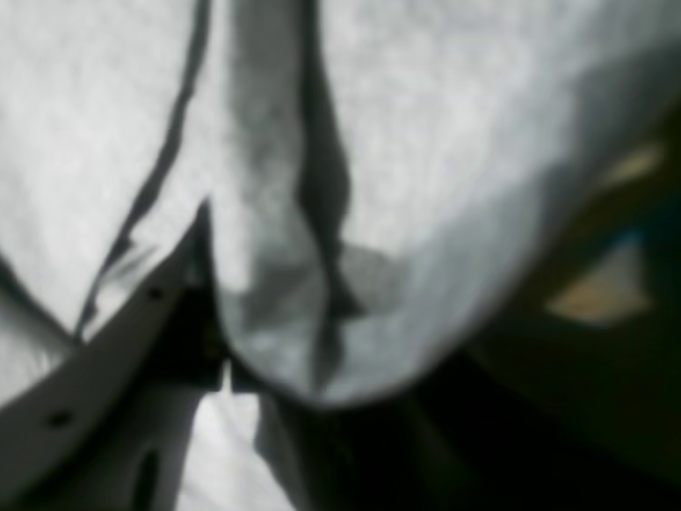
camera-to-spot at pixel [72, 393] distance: 5.7 cm
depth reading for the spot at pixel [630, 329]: 9.6 cm
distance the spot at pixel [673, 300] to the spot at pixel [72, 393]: 9.9 cm
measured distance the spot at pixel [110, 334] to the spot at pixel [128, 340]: 0.4 cm
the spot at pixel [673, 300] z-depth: 9.4 cm
